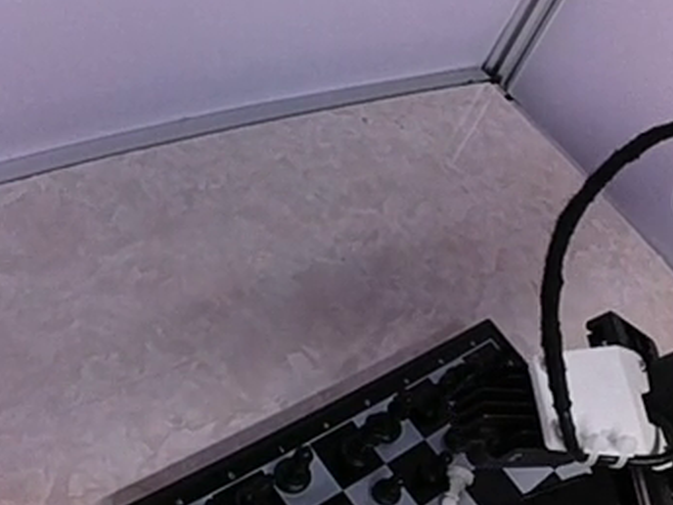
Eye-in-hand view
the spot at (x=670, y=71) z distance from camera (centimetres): 63.7
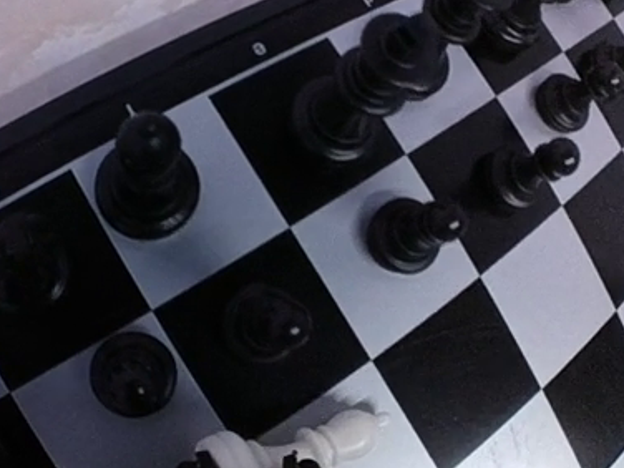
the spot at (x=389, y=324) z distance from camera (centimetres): 11.9
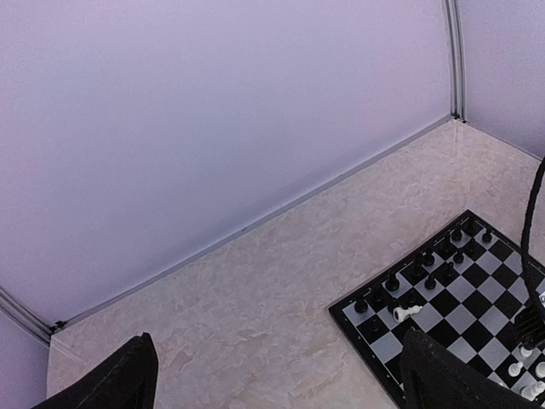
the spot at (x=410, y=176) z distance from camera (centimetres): 54.7
